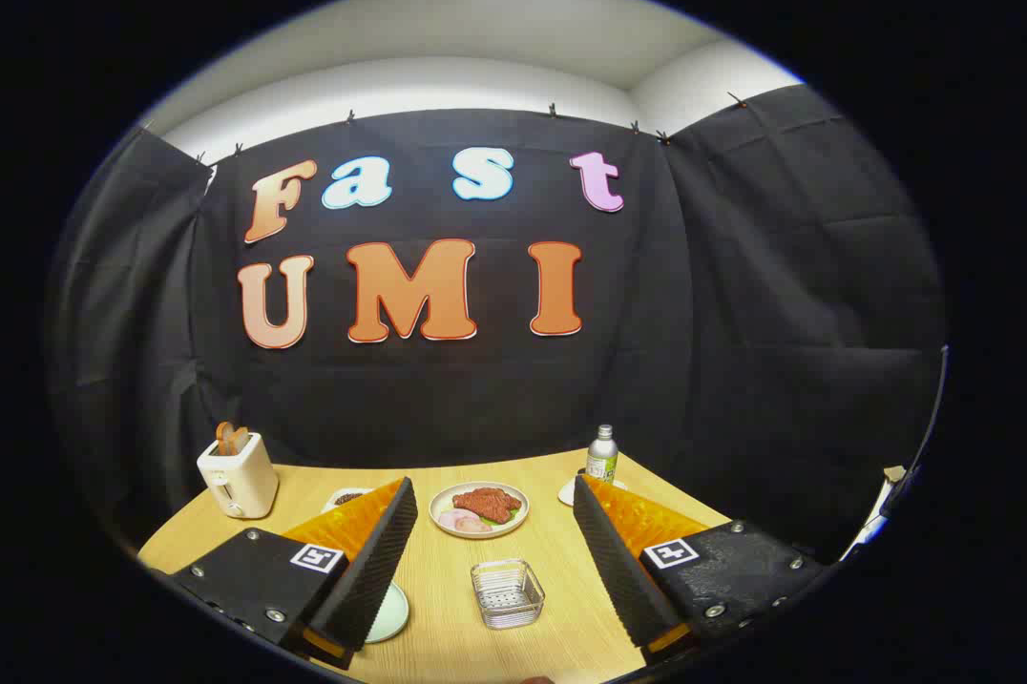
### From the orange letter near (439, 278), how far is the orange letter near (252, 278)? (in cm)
Around 59.7 cm.

